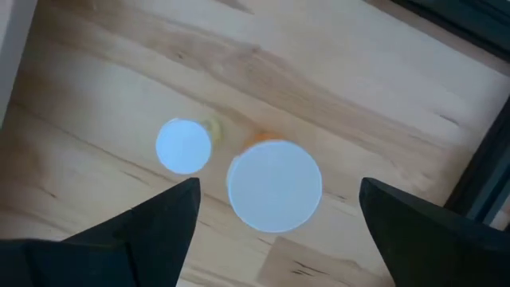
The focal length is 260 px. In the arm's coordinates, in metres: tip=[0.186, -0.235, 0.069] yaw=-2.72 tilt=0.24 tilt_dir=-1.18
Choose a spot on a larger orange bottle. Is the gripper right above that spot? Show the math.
Larger orange bottle: pixel (274, 185)
Where the gripper would land: (281, 183)
Offset right in the image ≈ -0.003 m
Offset up in the image ≈ -0.001 m
Image right, in the arm's axes = (cos(yaw), sin(yaw)) = (cos(-2.72), sin(-2.72)) = (-0.912, -0.409)
Image up, in the arm's axes = (-sin(yaw), cos(yaw)) = (0.409, -0.912)
Move = offset right × image right + offset up × image up = -0.003 × (-0.912, -0.409) + (-0.001) × (0.409, -0.912) = (0.002, 0.002) m
Target = tip + move = (0.186, -0.235) + (0.002, 0.002) = (0.188, -0.233) m
Distance to move = √(0.002² + 0.002²) = 0.003 m
Lined up (within 0.02 m)? 0.003 < 0.02, so yes
